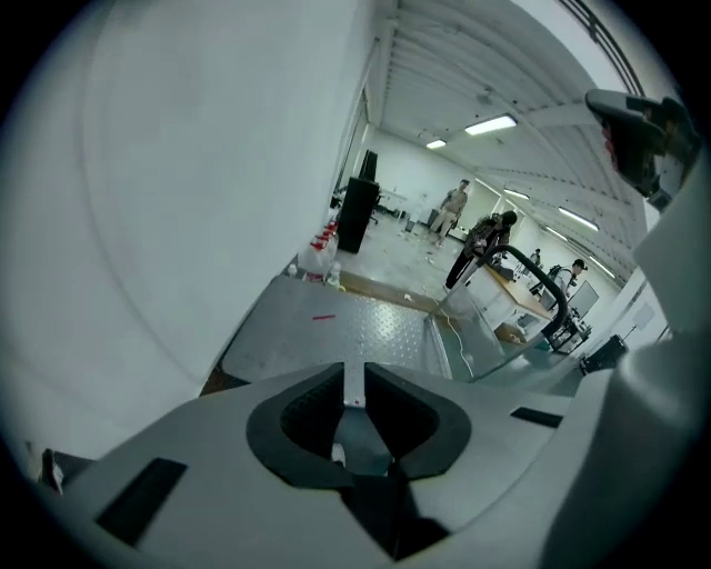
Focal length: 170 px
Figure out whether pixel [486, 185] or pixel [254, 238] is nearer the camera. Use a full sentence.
Looking at pixel [254, 238] and pixel [486, 185], the camera sits closer to pixel [254, 238].
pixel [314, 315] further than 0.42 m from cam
Yes.
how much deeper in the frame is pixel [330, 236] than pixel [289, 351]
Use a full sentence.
Relative to pixel [289, 351], pixel [330, 236] is further back by 1.06 m.
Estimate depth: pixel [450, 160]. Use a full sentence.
Pixel [450, 160] lies at roughly 4.28 m from the camera.
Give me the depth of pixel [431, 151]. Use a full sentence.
The estimated depth of pixel [431, 151] from the camera is 4.24 m.
